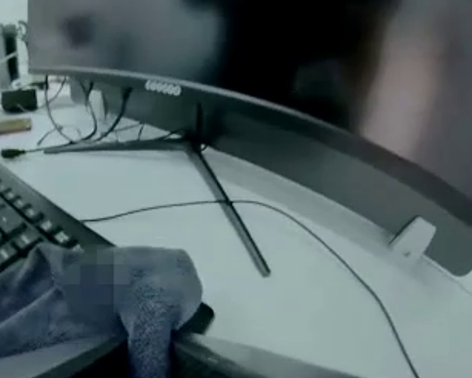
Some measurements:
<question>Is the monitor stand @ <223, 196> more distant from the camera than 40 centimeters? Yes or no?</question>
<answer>no</answer>
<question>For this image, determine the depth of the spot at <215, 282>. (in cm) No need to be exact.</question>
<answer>17</answer>
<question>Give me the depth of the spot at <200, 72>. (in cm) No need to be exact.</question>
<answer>21</answer>
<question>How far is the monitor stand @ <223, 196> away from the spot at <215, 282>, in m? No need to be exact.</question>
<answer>0.10</answer>
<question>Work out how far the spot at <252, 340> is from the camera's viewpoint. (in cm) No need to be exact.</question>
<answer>14</answer>
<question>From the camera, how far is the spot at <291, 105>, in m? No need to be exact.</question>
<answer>0.20</answer>
